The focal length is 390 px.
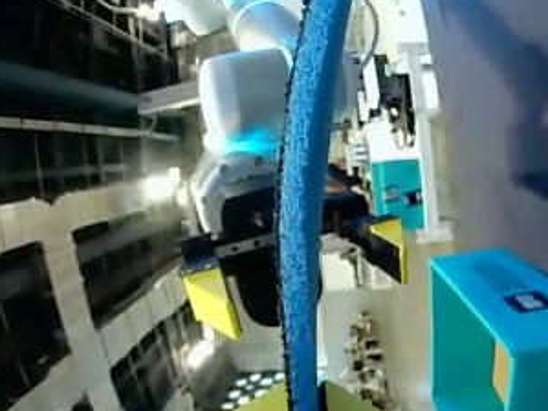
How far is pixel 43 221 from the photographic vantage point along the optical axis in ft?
15.232

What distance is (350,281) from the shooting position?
7501mm

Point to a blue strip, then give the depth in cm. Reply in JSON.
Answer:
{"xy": [312, 153], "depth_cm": 6.8}

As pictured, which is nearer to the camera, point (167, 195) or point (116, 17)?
point (116, 17)

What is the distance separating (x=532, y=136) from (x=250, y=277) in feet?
1.452

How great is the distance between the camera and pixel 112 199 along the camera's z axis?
6.086 m

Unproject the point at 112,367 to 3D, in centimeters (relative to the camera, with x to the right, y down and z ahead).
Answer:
(-258.0, 246.5, 532.0)

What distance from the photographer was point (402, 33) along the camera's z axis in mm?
3393

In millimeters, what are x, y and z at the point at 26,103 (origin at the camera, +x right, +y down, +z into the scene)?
(-3411, -1443, 4416)

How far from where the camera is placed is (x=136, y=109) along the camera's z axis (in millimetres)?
6716

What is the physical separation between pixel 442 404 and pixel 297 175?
2.444ft

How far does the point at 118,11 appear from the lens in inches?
234.95

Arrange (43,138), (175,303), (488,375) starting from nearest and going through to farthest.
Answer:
(488,375), (43,138), (175,303)

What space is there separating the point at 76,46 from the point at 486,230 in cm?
618.2

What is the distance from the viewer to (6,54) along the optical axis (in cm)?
383.9

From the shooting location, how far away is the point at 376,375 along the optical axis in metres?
7.367

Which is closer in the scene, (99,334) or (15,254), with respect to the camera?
(15,254)

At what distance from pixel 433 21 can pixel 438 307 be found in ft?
2.199
